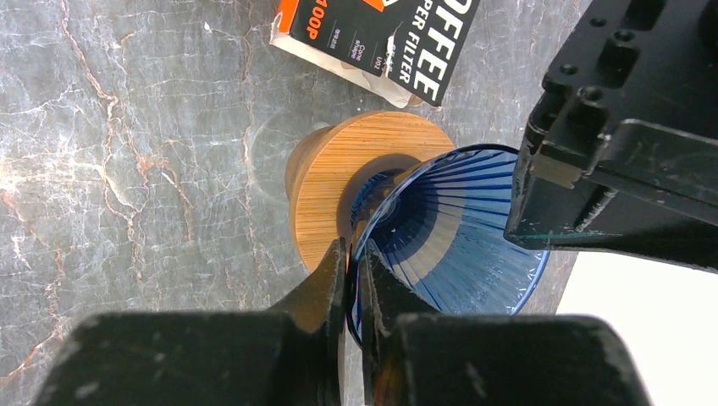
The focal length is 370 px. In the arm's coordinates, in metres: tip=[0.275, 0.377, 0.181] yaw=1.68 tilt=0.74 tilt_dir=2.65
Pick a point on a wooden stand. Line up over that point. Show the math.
Wooden stand: at (380, 141)
Spot straight below the gripper: (322, 220)
Gap right in the picture ≈ 0.033 m
Gap up in the picture ≈ 0.037 m
Picture right, in the arm's axes = (cos(yaw), sin(yaw)) = (cos(1.68), sin(1.68)) = (-0.109, 0.994)
Picture up, in the arm's axes = (-sin(yaw), cos(yaw)) = (-0.994, -0.109)
Move = gap right × picture right + gap up × picture up = 0.033 × (-0.109, 0.994) + 0.037 × (-0.994, -0.109) = (-0.040, 0.029) m
Target = tip + move = (0.275, 0.377) + (-0.040, 0.029) = (0.235, 0.406) m
Distance to move = √((-0.040)² + 0.029²) = 0.049 m
Lined up already (within 0.02 m)? 0.049 ≥ 0.02, so no
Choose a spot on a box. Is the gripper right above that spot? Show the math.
Box: at (387, 42)
Spot straight below the gripper: (322, 220)
Gap right in the picture ≈ 0.084 m
Gap up in the picture ≈ 0.093 m
Picture right, in the arm's axes = (cos(yaw), sin(yaw)) = (cos(1.68), sin(1.68)) = (-0.109, 0.994)
Picture up, in the arm's axes = (-sin(yaw), cos(yaw)) = (-0.994, -0.109)
Move = gap right × picture right + gap up × picture up = 0.084 × (-0.109, 0.994) + 0.093 × (-0.994, -0.109) = (-0.102, 0.073) m
Target = tip + move = (0.275, 0.377) + (-0.102, 0.073) = (0.173, 0.450) m
Distance to move = √((-0.102)² + 0.073²) = 0.125 m
Lined up (within 0.02 m)? 0.125 ≥ 0.02, so no
